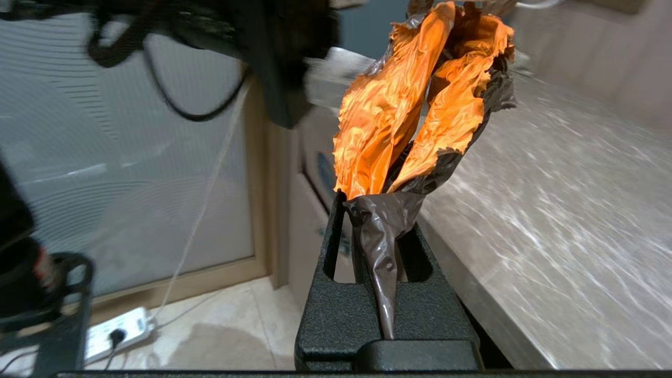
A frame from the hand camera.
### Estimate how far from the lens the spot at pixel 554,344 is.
Its depth is about 245 mm.

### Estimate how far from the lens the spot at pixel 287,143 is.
Its depth is about 846 mm.

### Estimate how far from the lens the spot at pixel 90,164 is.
Its depth is about 775 mm.

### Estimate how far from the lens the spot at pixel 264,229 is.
Its depth is about 1119 mm.

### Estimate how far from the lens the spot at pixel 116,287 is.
Its depth is about 1037 mm.

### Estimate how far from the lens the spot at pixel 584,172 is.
Its depth is about 430 mm.

